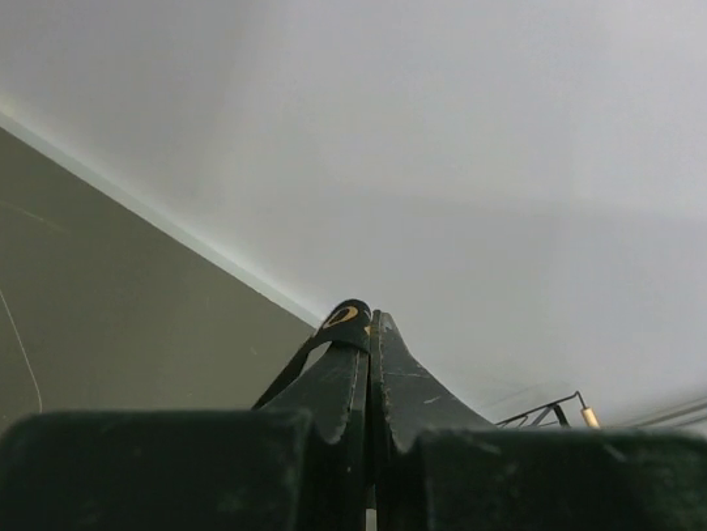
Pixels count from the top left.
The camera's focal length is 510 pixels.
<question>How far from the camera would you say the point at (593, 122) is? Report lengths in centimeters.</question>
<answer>55.3 centimeters</answer>
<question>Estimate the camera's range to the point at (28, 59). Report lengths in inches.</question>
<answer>21.3 inches</answer>
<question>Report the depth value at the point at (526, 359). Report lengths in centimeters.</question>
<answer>86.3 centimeters</answer>
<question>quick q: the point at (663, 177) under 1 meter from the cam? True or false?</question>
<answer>true</answer>
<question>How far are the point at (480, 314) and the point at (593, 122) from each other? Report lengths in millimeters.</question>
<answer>340 millimeters</answer>
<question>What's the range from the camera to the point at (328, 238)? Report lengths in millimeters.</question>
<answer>697 millimeters</answer>
